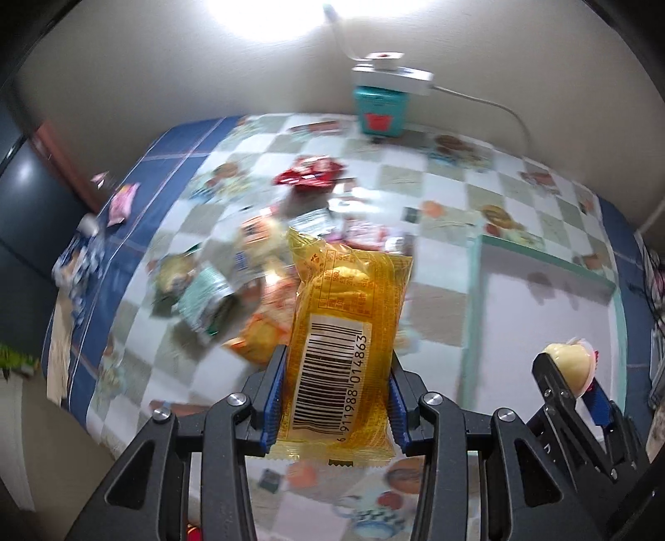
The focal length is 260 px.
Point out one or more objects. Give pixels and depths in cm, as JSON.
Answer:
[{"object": "teal box", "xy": [380, 112], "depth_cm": 33.3}, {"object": "pink packet", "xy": [123, 204], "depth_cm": 34.2}, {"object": "yellow snack packet", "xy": [345, 333], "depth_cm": 8.9}, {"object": "red packet", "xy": [310, 173], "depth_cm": 29.5}]

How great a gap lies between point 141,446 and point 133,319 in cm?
31.2

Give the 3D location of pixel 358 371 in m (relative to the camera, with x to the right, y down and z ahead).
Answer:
(0.010, 0.030, 0.087)

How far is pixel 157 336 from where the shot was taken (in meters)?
0.26

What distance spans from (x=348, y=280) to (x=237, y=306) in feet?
0.68

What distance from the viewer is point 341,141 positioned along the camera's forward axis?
379mm

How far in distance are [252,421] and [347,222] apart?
10.49 inches

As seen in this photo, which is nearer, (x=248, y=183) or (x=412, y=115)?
(x=248, y=183)

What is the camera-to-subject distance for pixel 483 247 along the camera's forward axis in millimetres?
256

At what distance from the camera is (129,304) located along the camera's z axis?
0.28 m

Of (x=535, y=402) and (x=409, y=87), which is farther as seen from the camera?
(x=409, y=87)

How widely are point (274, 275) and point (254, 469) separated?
194mm

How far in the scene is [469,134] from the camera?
367 mm

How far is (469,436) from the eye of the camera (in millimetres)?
61

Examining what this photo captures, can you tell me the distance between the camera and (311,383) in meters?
0.09

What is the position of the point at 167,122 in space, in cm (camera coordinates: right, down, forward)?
(-45.2, -45.2, 48.7)

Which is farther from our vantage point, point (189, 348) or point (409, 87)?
point (409, 87)

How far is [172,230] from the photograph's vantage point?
328mm
